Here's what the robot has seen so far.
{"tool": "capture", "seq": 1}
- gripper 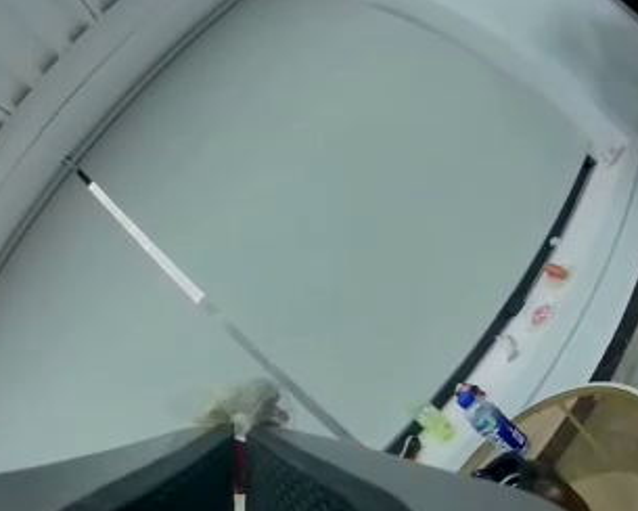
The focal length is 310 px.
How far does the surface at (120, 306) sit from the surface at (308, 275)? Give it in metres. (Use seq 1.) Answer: About 0.86 m
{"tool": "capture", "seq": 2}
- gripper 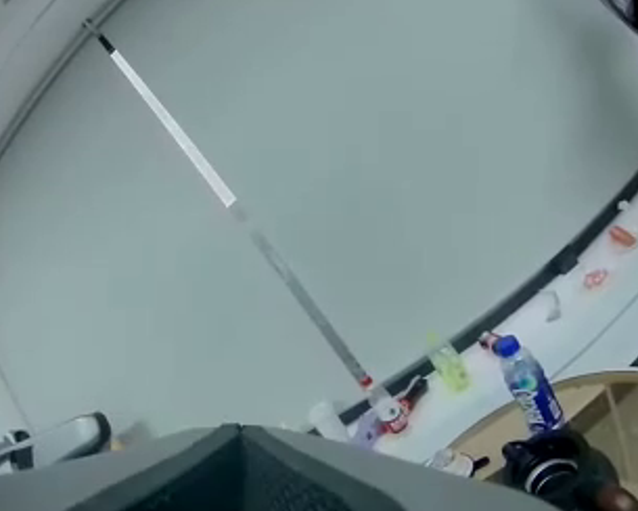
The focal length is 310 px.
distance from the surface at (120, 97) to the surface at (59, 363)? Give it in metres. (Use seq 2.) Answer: About 1.33 m
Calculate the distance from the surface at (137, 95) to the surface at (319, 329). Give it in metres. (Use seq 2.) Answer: About 1.21 m
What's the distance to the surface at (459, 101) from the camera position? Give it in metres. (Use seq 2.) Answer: About 1.04 m
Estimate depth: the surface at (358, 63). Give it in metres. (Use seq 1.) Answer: About 1.49 m
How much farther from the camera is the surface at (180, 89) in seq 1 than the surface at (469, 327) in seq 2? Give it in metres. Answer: 0.43 m
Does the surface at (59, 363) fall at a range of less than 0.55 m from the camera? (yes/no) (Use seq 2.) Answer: No
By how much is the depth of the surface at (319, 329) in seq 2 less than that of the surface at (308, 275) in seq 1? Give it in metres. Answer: 0.17 m
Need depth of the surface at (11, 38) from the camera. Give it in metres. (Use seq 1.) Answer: About 0.93 m
